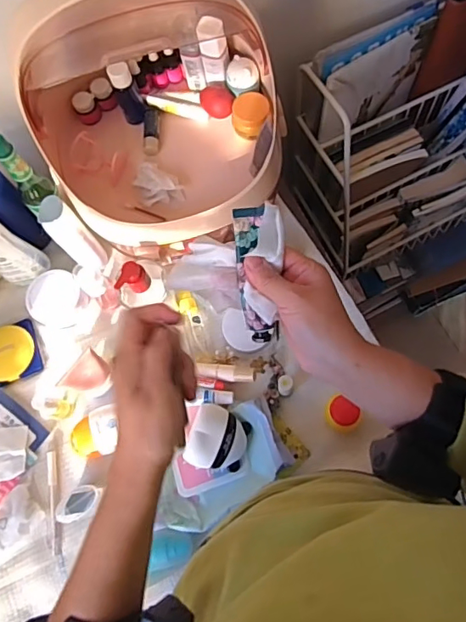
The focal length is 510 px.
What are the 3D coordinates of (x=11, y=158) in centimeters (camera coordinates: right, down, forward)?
(-26.6, -18.6, 62.4)

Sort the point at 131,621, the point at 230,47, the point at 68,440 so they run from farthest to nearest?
the point at 68,440 > the point at 230,47 > the point at 131,621

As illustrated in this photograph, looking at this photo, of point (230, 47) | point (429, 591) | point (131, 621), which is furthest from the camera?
point (230, 47)

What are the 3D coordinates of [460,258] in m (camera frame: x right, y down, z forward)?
(0.611, -0.143, 1.338)

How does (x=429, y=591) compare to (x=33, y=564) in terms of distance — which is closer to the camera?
(x=429, y=591)

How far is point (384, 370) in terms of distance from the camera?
0.398m

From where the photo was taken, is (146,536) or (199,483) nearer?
(146,536)

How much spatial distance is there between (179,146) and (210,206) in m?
0.107

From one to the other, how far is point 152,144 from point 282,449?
435mm

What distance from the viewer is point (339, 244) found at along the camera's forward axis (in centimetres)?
110.7

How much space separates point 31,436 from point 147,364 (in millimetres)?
410

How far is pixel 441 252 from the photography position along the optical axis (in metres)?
1.266

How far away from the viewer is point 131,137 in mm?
700

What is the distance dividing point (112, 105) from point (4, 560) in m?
0.603

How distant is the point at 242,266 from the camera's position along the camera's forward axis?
42.7 cm

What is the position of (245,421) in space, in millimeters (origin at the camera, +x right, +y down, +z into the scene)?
(18, 143, 690)

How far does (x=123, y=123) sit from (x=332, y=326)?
48.4 centimetres

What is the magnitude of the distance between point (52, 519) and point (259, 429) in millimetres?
284

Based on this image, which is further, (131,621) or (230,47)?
(230,47)

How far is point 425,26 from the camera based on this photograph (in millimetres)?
790

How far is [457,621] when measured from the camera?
24.9cm

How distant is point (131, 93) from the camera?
0.667 meters

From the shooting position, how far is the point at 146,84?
715 millimetres
